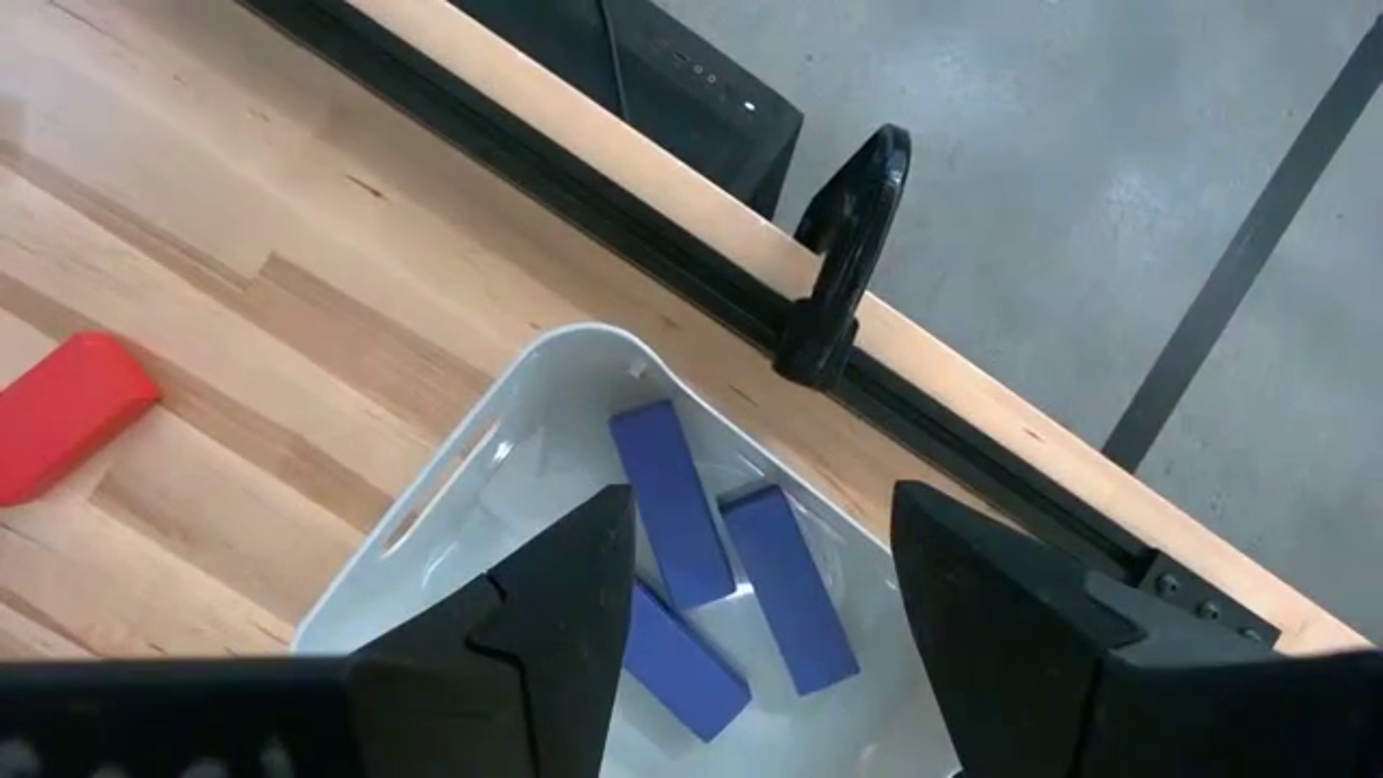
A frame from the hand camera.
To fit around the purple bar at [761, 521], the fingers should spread 2.5 cm.
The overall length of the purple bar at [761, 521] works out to 7.9 cm.
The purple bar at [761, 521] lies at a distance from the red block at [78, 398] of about 24.8 cm.
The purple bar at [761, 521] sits 26.6 cm from the camera.
